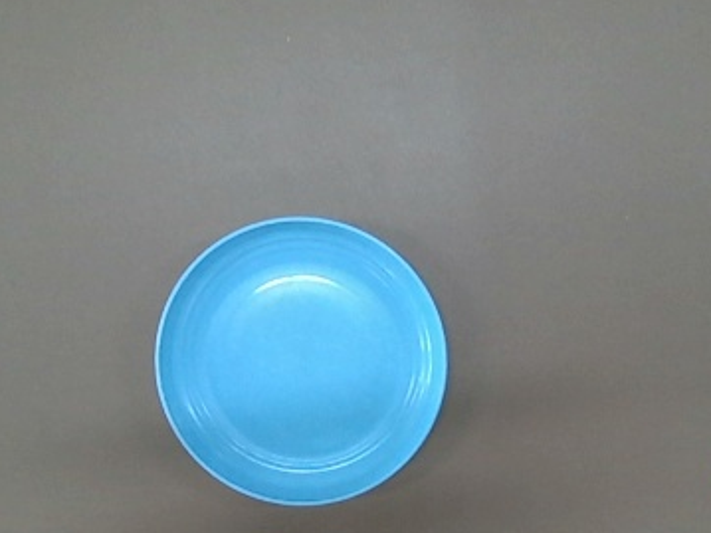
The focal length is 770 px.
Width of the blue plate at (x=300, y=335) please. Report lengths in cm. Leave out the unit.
19.5
